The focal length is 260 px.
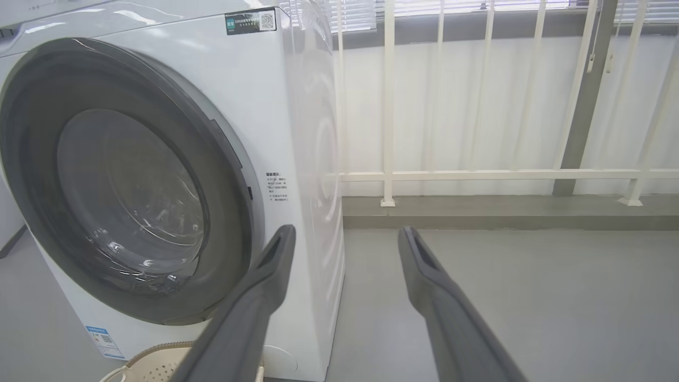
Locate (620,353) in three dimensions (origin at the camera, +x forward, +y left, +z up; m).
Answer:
(0.588, -0.684, -0.346)

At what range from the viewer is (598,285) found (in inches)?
31.70

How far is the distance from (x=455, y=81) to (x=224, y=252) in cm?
122.9

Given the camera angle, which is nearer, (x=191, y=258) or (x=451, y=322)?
(x=451, y=322)

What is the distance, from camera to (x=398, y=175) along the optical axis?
130.2cm

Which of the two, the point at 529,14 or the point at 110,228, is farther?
the point at 529,14

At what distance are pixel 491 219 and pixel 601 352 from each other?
0.647m

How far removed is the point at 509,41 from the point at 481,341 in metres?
1.414

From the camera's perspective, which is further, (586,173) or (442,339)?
(586,173)

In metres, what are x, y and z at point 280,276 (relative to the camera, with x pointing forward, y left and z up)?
(0.086, 0.019, -0.021)

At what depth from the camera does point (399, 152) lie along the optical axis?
52.78 inches

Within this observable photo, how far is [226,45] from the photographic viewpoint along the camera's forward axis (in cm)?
33.2

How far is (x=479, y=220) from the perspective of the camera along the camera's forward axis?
3.861 ft

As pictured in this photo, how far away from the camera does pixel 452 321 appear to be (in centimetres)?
6.9

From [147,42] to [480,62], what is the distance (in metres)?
1.246

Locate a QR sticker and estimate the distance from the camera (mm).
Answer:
[250,22], 318 mm

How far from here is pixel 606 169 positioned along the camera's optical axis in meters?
1.145

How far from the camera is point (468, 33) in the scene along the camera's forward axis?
106.8cm
